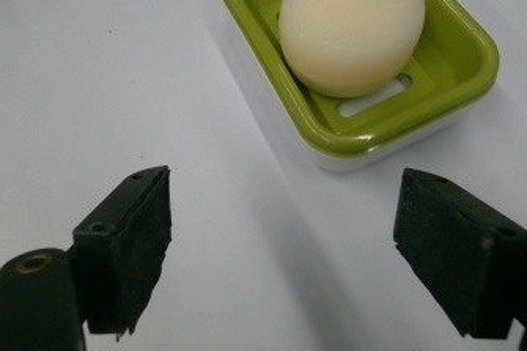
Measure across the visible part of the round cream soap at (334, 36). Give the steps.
Actual size ≈ 6.1 cm
Edges: (279, 36), (419, 36)
Size in the image = 419 - 279 = 140 px
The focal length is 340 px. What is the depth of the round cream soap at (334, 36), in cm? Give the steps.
Depth = focal length · actual size / size in the image = 340 · 6.1 / 140 = 14.8 cm
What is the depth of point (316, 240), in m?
0.163
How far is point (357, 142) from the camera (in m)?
0.139
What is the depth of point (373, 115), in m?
0.170
